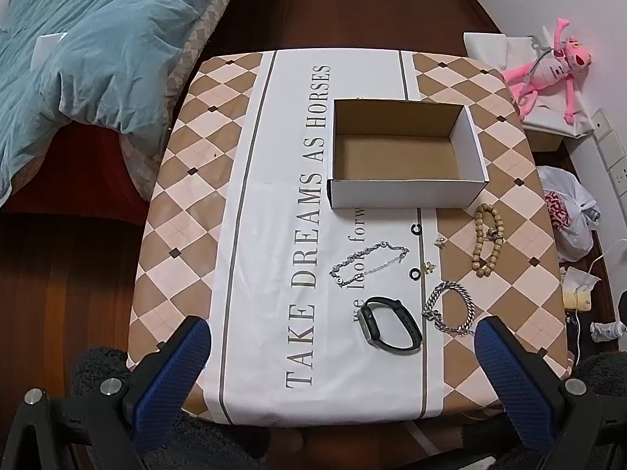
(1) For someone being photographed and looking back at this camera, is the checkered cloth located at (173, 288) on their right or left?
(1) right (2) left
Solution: 1
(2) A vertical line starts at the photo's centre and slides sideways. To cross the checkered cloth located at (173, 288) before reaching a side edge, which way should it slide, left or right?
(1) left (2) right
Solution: 1
